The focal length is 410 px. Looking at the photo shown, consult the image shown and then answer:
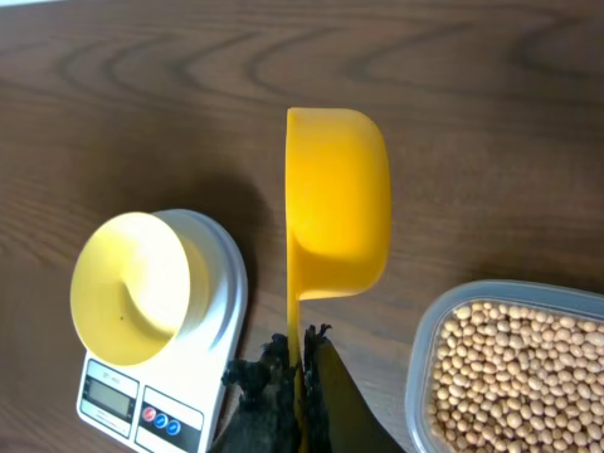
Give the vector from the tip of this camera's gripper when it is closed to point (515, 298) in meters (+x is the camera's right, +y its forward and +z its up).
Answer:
(0.126, 0.144, -0.007)

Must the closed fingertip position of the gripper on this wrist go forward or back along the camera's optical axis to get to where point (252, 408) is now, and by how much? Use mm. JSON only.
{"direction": "back", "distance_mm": 28}

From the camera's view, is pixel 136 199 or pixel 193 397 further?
pixel 136 199

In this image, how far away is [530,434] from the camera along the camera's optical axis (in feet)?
0.760

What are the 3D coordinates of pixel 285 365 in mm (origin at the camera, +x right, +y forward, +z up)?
(-4, 84, -29)

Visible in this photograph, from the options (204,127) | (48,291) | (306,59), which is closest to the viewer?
(306,59)

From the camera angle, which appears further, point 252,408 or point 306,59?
point 306,59

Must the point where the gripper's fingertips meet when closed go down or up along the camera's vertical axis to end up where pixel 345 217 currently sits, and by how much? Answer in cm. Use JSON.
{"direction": "up", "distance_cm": 3.7}

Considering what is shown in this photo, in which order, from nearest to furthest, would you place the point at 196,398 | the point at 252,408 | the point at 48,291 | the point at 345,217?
the point at 252,408 → the point at 345,217 → the point at 196,398 → the point at 48,291

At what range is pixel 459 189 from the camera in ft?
1.048

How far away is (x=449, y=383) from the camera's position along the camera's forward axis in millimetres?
251

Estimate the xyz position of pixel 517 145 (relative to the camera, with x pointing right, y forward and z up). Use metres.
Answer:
(0.162, 0.311, 0.061)

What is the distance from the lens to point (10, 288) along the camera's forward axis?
476 mm

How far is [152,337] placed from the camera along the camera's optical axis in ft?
1.123

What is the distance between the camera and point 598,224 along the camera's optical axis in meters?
0.284

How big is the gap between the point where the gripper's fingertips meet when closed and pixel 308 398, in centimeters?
2.5

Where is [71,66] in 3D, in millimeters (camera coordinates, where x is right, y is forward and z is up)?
(-297, 509, 206)

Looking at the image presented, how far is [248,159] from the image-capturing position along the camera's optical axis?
15.33 inches

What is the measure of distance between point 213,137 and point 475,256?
0.869 ft

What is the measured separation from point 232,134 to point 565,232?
29.2 cm

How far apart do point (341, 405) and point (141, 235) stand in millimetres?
305

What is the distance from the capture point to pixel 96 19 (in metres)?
0.508

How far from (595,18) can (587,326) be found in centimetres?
23.3

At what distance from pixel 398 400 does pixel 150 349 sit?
19.8 cm

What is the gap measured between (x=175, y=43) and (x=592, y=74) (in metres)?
0.395

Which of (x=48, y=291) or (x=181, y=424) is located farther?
(x=48, y=291)

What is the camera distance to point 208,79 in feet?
1.391
